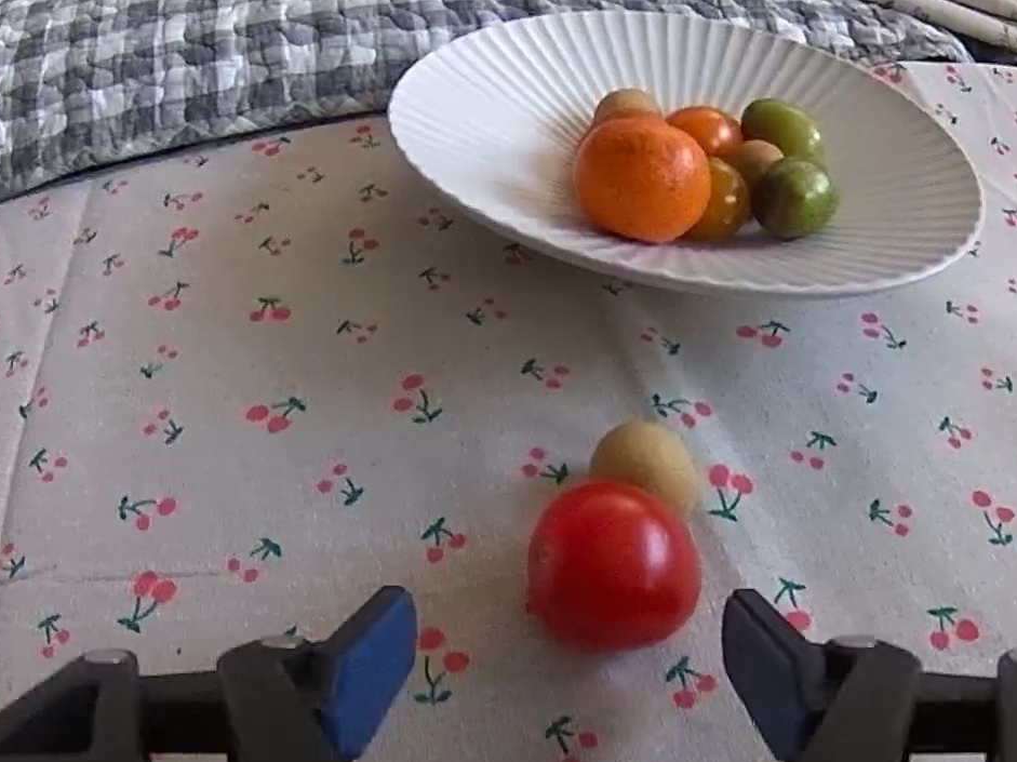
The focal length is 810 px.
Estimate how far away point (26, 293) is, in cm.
26.0
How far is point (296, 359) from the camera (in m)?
0.24
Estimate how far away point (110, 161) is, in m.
0.31
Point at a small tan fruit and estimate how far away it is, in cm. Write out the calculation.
Pixel: (648, 455)
Opposite edges: (601, 440), (699, 481)
Size in the image = √((699 − 601)² + (481 − 440)²) = 106 px
Physical size ≈ 2.6 cm
Distance from the camera = focal length × physical size / size in the image = 810 × 2.6 / 106 = 19.9 cm
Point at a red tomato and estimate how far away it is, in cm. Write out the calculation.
Pixel: (613, 563)
Opposite edges: (527, 565), (699, 565)
Size in the image = 699 − 527 = 172 px
Physical size ≈ 3.6 cm
Distance from the camera = focal length × physical size / size in the image = 810 × 3.6 / 172 = 17.0 cm
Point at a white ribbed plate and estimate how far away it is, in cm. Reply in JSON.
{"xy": [486, 114], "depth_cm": 29.1}
